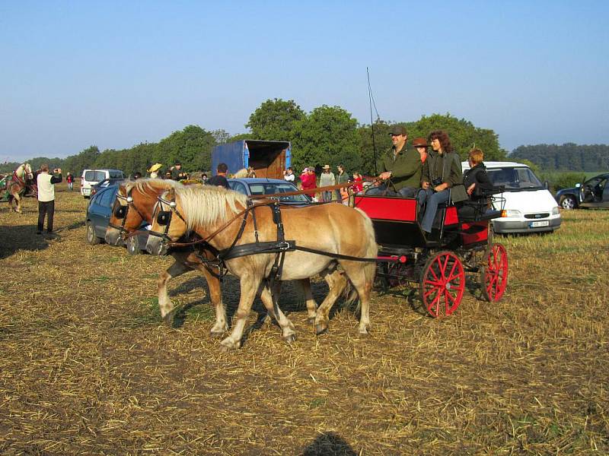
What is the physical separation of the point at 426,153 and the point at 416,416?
14.7 ft

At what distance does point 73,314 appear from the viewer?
775 centimetres

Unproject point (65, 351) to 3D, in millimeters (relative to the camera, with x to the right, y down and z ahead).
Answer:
(-2573, 1329, 6117)

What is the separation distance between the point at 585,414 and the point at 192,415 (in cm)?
312

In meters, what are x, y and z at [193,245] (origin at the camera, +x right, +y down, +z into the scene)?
(-1.26, 0.19, 6.46)

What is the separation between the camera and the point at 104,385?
518 cm

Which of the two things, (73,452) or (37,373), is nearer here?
(73,452)

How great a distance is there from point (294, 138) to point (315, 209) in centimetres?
5875

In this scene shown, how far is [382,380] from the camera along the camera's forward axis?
527cm

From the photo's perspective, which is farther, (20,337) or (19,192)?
(19,192)

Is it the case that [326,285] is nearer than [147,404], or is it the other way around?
[147,404]

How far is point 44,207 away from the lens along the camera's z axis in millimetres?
16688

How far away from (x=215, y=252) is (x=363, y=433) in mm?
2983

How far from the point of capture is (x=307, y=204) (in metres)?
6.83

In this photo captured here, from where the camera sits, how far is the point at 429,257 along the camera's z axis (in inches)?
301

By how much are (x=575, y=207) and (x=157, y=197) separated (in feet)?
77.4

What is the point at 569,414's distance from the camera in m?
4.47

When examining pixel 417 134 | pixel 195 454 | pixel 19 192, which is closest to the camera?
pixel 195 454

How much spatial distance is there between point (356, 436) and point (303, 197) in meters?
9.31

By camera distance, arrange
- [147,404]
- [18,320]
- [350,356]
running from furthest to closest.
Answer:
[18,320]
[350,356]
[147,404]

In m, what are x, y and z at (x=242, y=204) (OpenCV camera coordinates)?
(-0.68, -0.26, 6.26)

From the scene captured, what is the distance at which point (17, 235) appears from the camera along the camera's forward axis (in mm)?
16625

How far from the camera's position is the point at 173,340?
6.53 metres
